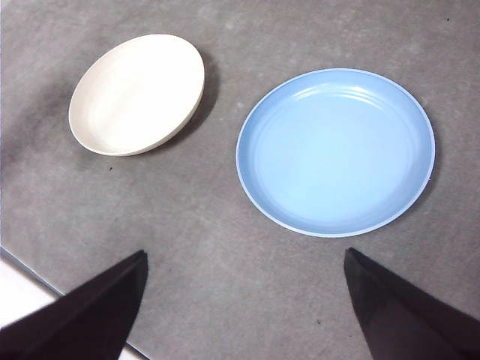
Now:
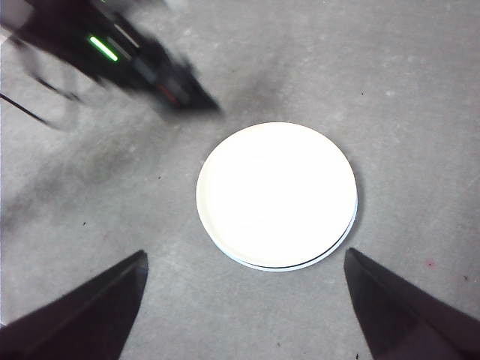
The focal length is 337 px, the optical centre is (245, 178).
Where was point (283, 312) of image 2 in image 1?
[326, 285]
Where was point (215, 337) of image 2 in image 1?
[245, 304]
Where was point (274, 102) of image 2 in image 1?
[332, 32]
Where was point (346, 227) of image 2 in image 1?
[415, 189]
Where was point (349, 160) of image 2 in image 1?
[424, 106]
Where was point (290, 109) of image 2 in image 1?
[351, 40]
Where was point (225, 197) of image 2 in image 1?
[264, 146]
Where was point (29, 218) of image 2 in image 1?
[56, 161]
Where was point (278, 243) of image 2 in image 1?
[325, 204]
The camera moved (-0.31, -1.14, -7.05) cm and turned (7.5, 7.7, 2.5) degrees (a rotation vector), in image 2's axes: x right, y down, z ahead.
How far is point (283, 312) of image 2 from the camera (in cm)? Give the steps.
Same point in image 1: (326, 285)
Lens distortion: small
With the camera's turn undone = (326, 285) rotated by (-7.5, -7.7, -2.5) degrees = (288, 330)
Parallax in y = 330 − 312 = 18 px
Pixels from centre = 330 − 178 = 152 px
Depth = (focal length × move down − pixels from centre × move ahead) / parallax = (337 × (-1.14) − 152 × (-7.05)) / 18 = (-384.18 − (-1071.6)) / 18 = 687.42 / 18 = 38.2 cm
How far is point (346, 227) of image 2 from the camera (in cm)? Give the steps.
Same point in image 1: (415, 189)
Lens distortion: small
With the camera's turn undone = (415, 189) rotated by (-7.5, -7.7, -2.5) degrees = (364, 226)
Parallax in x = 364 − 346 = 18 px
Pixels from centre = 364 − 245 = 119 px
Depth = (focal length × move right − pixels from centre × move ahead) / parallax = (337 × (-0.31) − 119 × (-7.05)) / 18 = (-104.47 − (-838.95)) / 18 = 734.48 / 18 = 40.8 cm
